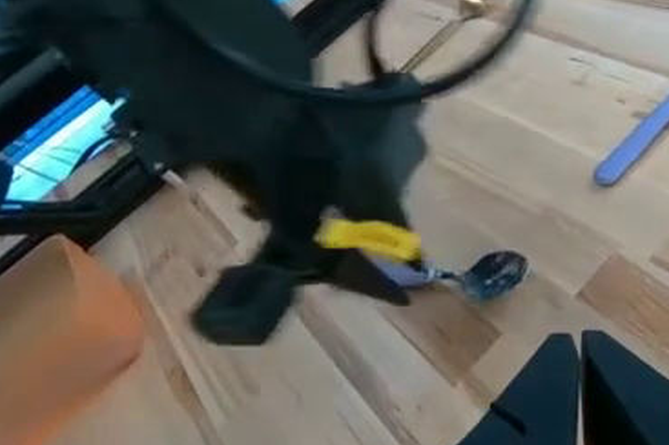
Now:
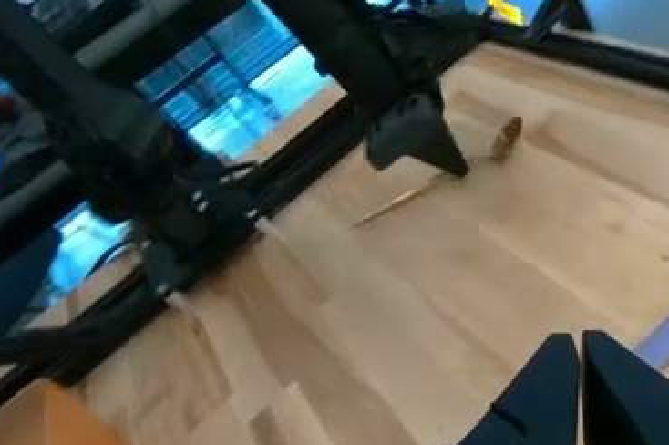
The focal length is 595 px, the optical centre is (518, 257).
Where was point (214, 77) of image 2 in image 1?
hidden
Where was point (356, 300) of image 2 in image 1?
hidden
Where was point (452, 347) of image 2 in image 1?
[440, 185]
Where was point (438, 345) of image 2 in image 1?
[427, 185]
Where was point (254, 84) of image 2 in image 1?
hidden
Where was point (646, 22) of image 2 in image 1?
out of view
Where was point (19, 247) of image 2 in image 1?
out of view
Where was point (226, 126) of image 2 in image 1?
hidden
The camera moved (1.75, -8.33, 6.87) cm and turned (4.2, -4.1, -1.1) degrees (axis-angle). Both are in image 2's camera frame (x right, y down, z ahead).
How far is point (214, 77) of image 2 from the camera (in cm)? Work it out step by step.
In image 1: hidden, so can't triangulate
Estimated depth: about 299.6 cm
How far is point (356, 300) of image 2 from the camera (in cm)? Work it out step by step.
In image 1: hidden, so can't triangulate
Estimated depth: about 47.1 cm
